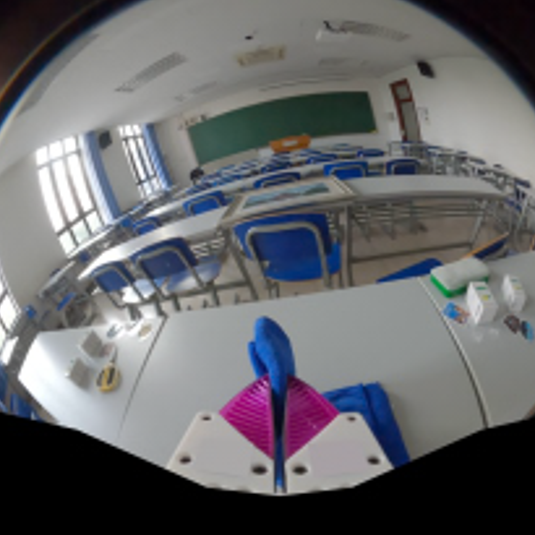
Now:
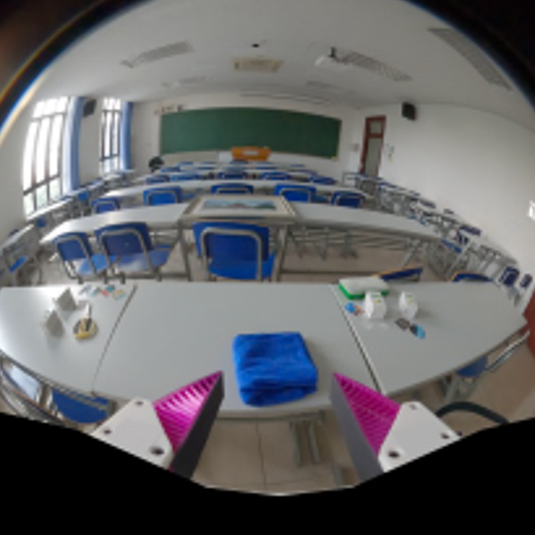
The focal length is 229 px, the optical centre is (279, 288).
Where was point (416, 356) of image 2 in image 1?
[528, 370]
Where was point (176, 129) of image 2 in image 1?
[207, 138]
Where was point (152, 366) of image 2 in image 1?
[179, 436]
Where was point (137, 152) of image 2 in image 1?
[174, 168]
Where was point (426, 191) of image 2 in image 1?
[472, 148]
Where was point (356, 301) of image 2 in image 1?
[456, 300]
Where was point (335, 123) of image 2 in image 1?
[363, 96]
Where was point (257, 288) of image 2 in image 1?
[319, 301]
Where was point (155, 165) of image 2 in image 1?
[196, 176]
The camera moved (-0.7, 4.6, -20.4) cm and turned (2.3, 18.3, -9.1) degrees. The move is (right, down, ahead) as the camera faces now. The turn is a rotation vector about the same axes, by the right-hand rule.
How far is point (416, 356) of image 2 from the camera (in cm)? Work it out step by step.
Match in image 1: (528, 370)
Lens distortion: too large to triangulate
Depth ≈ 48.5 cm
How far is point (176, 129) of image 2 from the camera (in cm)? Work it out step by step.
Match in image 1: (207, 138)
Lens distortion: too large to triangulate
Depth ≈ 503.5 cm
